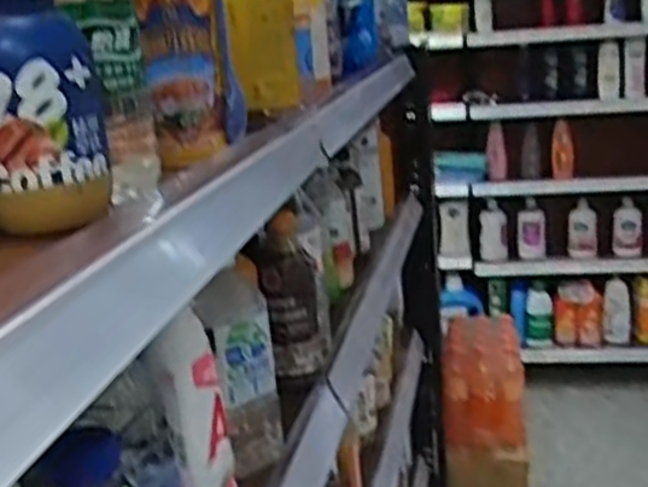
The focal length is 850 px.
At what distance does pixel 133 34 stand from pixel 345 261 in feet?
2.40

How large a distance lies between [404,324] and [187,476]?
4.362 feet

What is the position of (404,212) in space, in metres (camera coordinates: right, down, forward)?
(0.172, -0.067, 1.803)

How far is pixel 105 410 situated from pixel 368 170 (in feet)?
3.09

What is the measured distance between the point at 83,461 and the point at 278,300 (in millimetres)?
410

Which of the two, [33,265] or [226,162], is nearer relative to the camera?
[33,265]

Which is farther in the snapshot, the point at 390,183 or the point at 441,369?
the point at 441,369

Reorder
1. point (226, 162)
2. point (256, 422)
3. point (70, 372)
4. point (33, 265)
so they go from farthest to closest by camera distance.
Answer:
1. point (256, 422)
2. point (226, 162)
3. point (33, 265)
4. point (70, 372)

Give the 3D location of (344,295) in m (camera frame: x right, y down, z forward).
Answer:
(0.028, 0.071, 1.170)

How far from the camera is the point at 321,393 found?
0.89 meters

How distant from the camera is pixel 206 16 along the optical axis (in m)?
0.59

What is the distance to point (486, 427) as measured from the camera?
2.10m

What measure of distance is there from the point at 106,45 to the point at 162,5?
4.40 inches

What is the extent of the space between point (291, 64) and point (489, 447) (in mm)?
1551

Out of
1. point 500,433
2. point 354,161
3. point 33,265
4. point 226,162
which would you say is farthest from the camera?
point 500,433

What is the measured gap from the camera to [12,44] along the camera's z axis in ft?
1.39

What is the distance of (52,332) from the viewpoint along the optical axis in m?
0.34

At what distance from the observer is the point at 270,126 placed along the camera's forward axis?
787mm

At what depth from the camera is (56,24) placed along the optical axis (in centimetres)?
43.2

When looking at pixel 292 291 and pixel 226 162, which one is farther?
pixel 292 291

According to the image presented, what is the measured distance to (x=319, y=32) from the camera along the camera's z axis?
933 millimetres

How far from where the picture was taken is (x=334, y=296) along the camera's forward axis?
3.718 ft

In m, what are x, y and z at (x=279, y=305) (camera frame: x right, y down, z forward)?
(-0.044, 0.061, 0.844)
